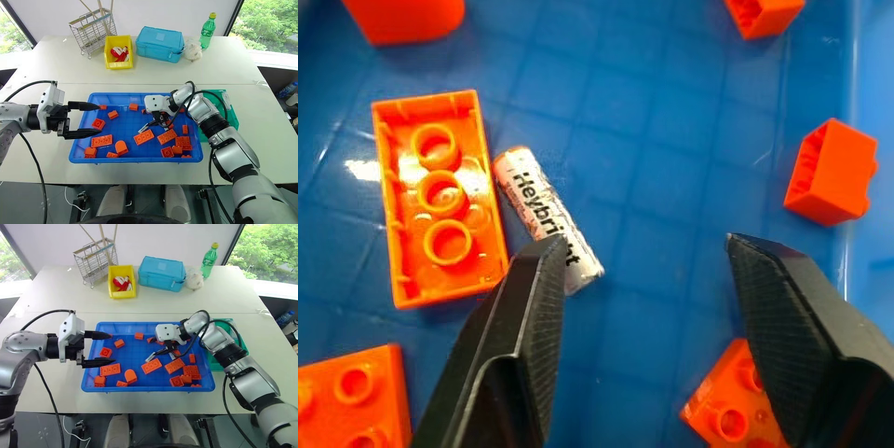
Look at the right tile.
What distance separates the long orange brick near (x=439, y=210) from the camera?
0.106 meters

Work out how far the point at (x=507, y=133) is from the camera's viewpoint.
0.131 meters

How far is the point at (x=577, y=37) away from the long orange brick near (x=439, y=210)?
0.091 meters

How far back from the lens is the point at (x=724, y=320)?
0.120 meters

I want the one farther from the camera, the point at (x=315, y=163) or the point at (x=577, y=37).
the point at (x=577, y=37)

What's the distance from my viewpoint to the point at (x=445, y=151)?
0.117 meters

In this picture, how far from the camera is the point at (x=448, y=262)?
0.102 meters

